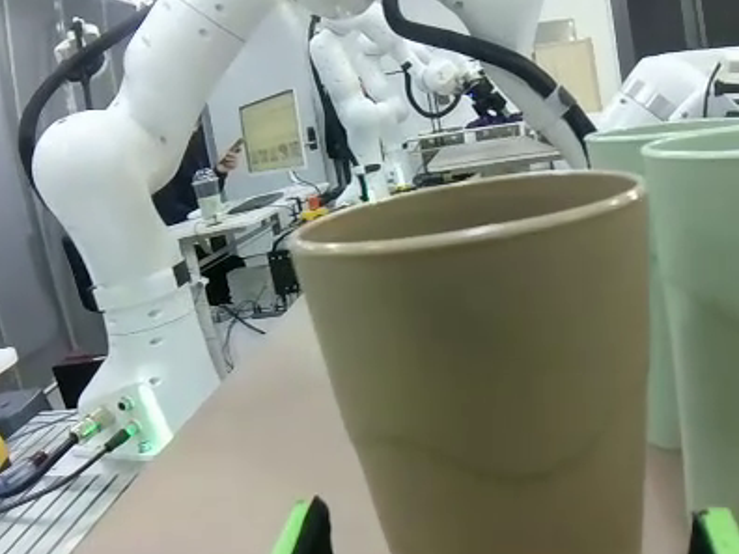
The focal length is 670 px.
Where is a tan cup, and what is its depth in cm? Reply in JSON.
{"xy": [482, 310], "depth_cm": 12.7}
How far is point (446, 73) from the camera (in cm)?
230.3
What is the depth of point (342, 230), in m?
0.18
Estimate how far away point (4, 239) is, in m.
3.28
